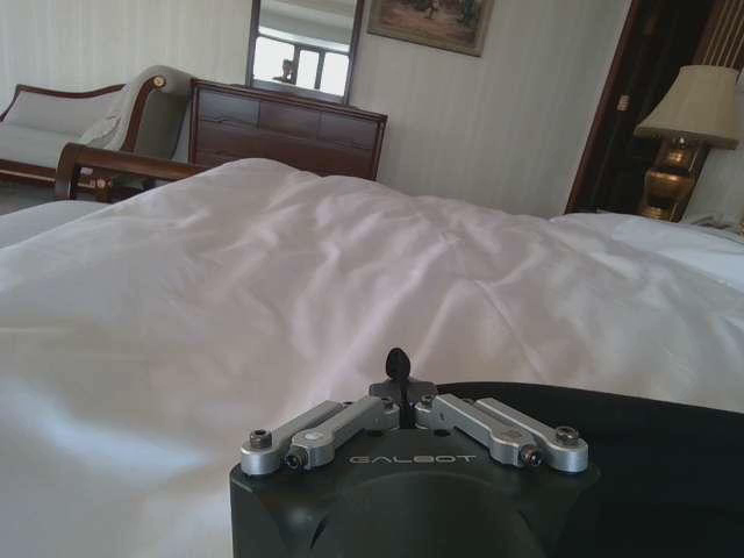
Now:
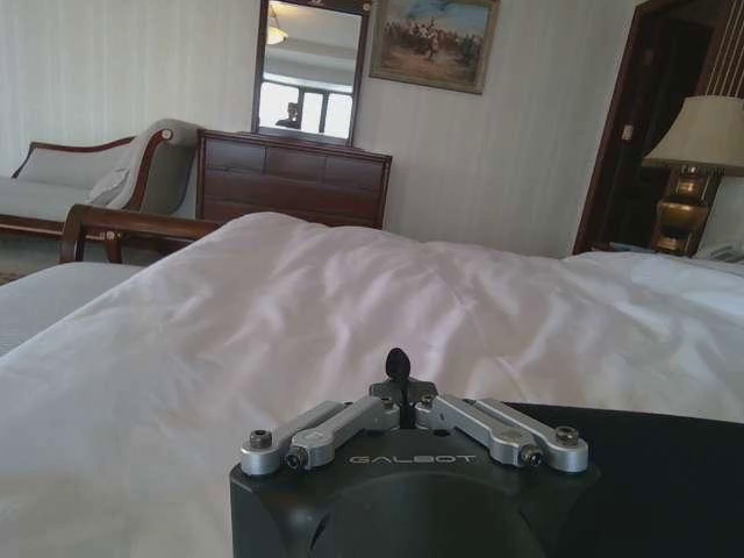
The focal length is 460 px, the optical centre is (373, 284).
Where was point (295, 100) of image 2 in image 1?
[291, 57]
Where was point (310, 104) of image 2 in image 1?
[306, 61]
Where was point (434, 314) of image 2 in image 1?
[419, 246]
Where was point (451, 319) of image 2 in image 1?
[435, 250]
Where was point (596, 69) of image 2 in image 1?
[597, 35]
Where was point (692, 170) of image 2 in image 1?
[682, 141]
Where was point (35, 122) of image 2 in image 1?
[21, 66]
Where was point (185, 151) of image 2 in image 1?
[178, 101]
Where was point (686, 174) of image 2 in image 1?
[676, 145]
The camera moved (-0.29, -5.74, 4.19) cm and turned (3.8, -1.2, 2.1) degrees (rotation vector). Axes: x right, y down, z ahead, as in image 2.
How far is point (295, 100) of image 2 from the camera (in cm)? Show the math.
In image 1: (291, 57)
Lens distortion: small
With the camera's turn undone = (291, 57) rotated by (-3.8, 1.2, -2.1) degrees = (296, 97)
Shift in y = 97 - 100 = -3 px, too small to triangulate
Estimated depth ≈ 309.8 cm
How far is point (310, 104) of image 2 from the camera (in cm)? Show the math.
In image 1: (306, 61)
Lens distortion: small
With the camera's turn undone = (306, 61) rotated by (-3.8, 1.2, -2.1) degrees = (310, 100)
Shift in y = 100 - 104 = -4 px, too small to triangulate
Estimated depth ≈ 311.6 cm
